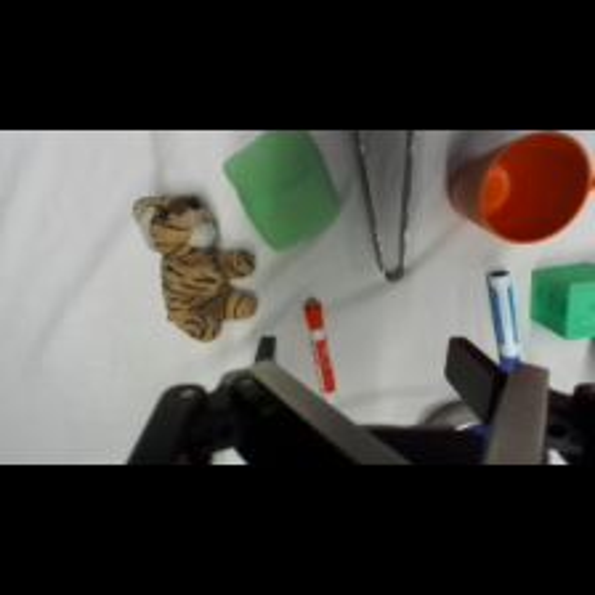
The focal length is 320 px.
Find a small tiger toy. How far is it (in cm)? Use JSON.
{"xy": [192, 266], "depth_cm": 27.7}
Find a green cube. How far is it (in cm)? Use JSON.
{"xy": [282, 187], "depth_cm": 30.7}
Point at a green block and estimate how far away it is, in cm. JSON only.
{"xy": [564, 298], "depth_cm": 30.4}
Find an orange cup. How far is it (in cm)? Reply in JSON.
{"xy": [524, 187], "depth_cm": 29.3}
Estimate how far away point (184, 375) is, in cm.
38.2
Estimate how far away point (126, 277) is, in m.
0.347
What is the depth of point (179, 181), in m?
0.318
